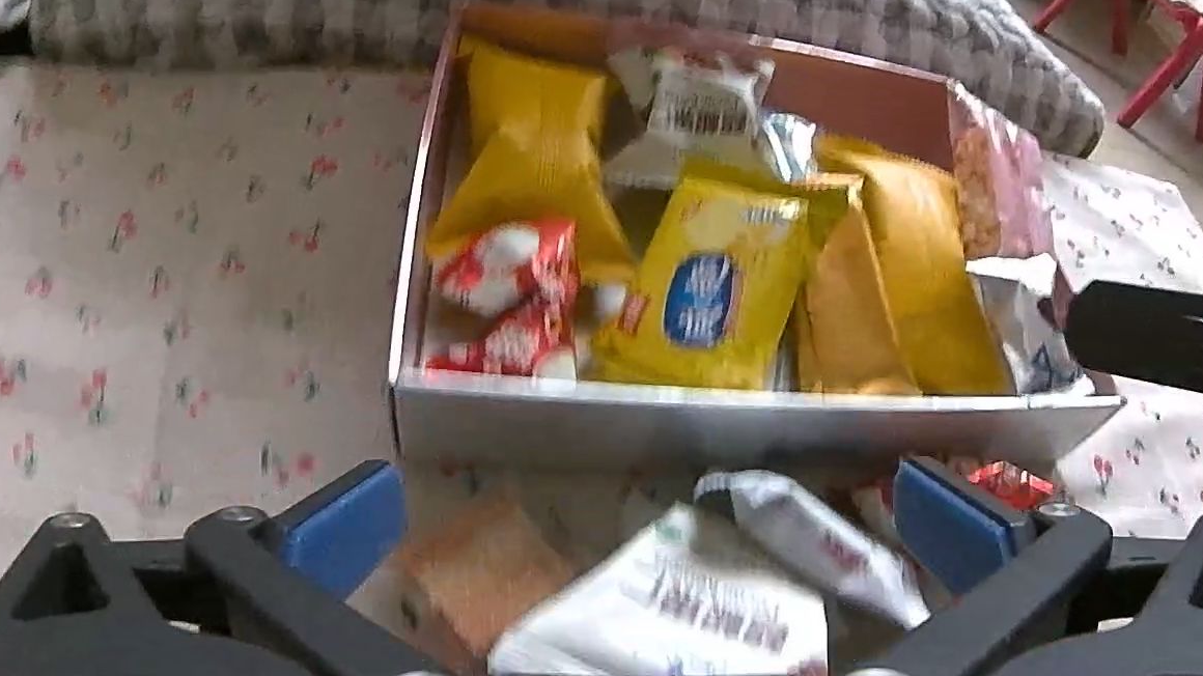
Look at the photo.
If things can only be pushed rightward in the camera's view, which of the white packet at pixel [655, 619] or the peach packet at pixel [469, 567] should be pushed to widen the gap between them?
The white packet.
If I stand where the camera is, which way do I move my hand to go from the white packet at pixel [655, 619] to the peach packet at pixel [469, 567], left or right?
Left.
